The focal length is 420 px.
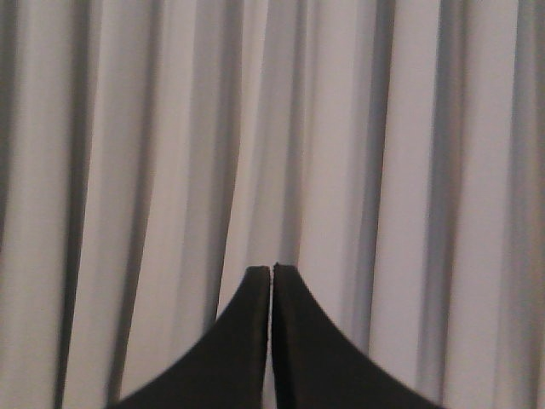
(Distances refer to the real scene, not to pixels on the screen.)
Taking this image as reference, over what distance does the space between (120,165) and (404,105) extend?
433 millimetres

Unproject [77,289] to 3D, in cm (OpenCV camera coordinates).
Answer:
(-29.0, 14.2, 63.6)

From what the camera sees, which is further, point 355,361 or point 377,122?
point 377,122

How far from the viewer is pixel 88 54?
655 mm

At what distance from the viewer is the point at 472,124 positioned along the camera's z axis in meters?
0.60

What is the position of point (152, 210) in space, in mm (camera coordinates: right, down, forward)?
(-179, 25, 638)

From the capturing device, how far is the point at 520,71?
577 mm

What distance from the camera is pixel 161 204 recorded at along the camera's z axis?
2.081ft

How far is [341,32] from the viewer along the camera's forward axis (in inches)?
24.74

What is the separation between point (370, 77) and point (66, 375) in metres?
0.64

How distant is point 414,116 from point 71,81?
51.7cm

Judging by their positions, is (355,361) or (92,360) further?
(92,360)

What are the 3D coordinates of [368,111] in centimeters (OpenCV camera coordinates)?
(14.9, -12.6, 63.5)

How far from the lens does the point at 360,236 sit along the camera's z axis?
65.3 centimetres

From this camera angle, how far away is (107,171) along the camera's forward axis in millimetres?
628

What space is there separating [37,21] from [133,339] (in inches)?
19.37

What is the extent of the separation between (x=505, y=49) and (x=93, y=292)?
2.221 ft

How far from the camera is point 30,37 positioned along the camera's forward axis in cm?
62.6

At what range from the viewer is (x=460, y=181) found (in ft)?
2.03

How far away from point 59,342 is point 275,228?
0.37 metres
